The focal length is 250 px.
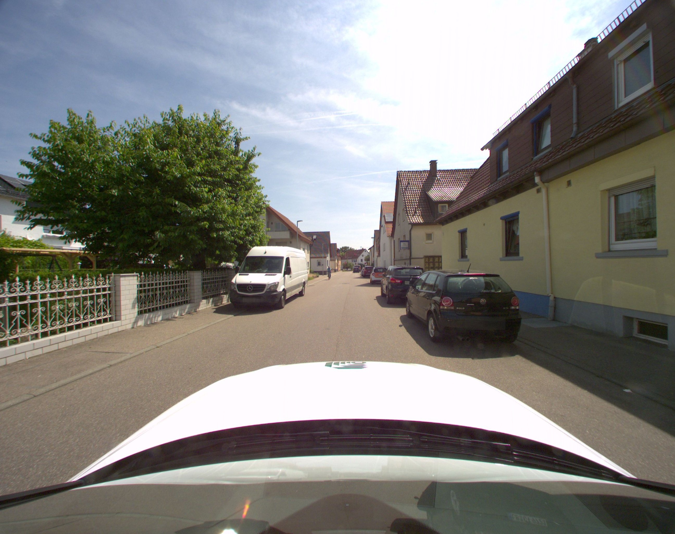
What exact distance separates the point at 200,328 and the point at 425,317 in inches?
231

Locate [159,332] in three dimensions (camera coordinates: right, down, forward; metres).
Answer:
(-4.56, 1.65, 6.29)

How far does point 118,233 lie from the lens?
861 cm

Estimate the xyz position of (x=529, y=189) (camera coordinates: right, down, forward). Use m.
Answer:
(5.30, -2.12, 7.17)

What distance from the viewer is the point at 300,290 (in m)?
13.6

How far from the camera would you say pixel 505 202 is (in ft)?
27.4

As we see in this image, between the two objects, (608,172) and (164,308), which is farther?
(164,308)

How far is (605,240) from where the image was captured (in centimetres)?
513

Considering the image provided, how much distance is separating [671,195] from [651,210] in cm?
30

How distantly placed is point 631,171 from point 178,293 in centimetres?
1246

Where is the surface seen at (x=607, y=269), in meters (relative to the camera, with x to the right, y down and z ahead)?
(5.29, 0.08, 5.04)

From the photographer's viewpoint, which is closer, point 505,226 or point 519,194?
point 519,194

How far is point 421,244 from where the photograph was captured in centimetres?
2152

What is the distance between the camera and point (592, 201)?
529 centimetres

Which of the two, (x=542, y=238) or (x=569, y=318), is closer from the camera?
(x=569, y=318)

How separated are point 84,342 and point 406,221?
2217 cm

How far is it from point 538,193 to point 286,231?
2897 centimetres

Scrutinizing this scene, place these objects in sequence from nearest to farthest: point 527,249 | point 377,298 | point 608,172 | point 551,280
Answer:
point 608,172 < point 551,280 < point 527,249 < point 377,298

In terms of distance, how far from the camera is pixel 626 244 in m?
4.78

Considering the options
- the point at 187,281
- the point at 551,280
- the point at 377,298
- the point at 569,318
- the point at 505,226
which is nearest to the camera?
the point at 569,318

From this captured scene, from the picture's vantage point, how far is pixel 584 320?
18.3ft

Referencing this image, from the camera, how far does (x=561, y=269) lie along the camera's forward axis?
20.2 ft

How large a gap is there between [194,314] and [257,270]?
2569mm
